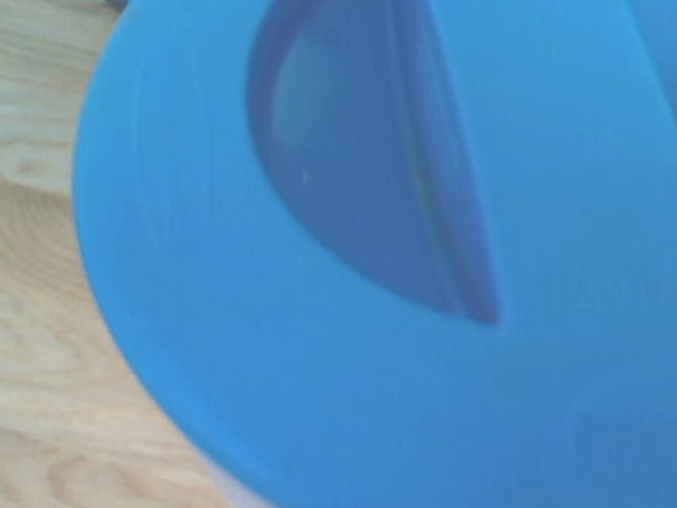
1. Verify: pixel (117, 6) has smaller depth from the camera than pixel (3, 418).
No.
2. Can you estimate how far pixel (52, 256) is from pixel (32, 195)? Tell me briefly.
Best guess: 3.2 centimeters.
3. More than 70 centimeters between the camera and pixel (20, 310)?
No.
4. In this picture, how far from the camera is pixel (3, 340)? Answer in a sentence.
Its depth is about 37.1 centimeters.
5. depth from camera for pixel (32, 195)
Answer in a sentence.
I'd estimate 40.3 centimeters.
